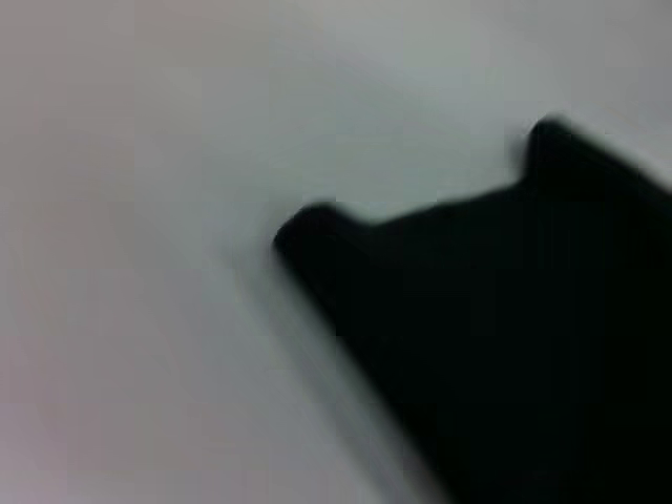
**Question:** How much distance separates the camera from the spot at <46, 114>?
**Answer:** Depth: 276 mm.

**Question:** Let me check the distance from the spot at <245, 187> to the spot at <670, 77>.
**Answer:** Somewhere around 442 mm.

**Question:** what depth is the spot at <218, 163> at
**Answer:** The spot at <218, 163> sits about 295 mm away.

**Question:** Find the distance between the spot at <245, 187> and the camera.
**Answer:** Estimated at 291 mm.

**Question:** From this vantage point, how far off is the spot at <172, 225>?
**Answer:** It's roughly 263 mm from the lens.

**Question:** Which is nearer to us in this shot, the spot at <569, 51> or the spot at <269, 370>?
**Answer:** The spot at <269, 370> is in front.

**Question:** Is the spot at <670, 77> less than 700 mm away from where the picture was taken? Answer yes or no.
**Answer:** yes

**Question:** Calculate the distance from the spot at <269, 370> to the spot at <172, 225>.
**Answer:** The distance is about 74 mm.

